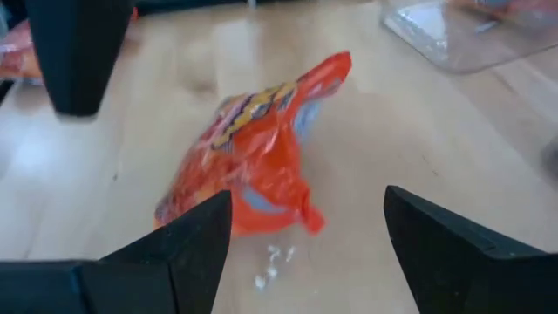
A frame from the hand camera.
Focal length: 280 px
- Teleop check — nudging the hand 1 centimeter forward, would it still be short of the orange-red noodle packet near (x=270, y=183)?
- Yes.
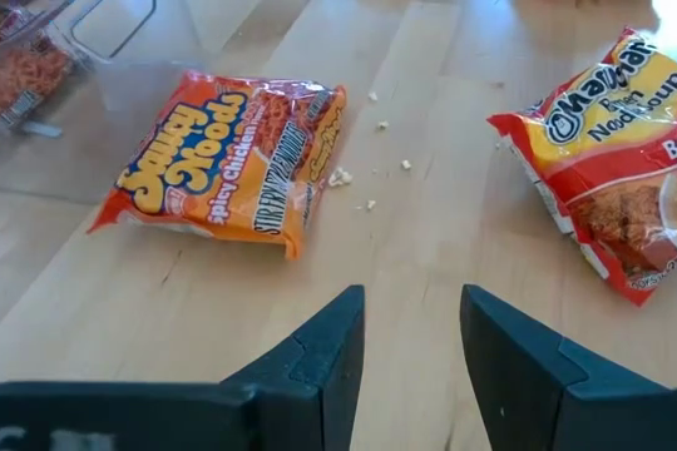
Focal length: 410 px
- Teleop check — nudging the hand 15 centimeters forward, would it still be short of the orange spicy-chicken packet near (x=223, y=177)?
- No.
